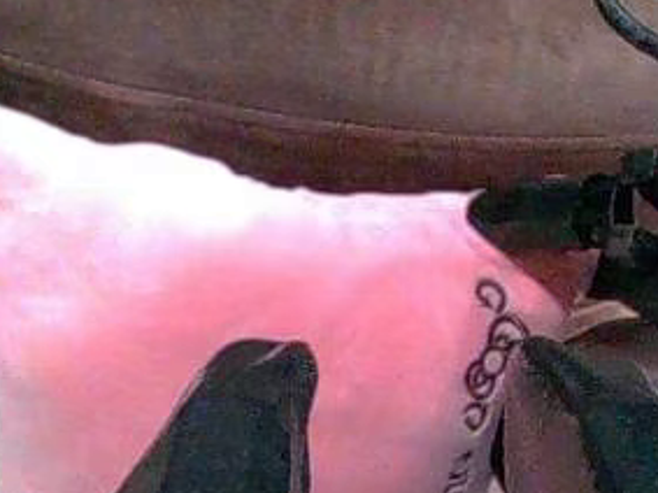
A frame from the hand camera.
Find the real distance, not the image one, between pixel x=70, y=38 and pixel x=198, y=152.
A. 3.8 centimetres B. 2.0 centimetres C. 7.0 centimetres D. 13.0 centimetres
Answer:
C
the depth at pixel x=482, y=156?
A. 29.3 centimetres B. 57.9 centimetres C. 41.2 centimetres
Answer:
C
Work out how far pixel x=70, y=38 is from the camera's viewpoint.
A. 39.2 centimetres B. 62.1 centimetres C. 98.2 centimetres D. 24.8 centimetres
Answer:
A
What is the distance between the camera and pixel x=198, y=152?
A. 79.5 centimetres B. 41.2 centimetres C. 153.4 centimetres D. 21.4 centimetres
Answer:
B
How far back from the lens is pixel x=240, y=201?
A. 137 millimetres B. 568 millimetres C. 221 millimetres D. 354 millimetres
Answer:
D
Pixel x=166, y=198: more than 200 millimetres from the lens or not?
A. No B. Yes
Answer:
B
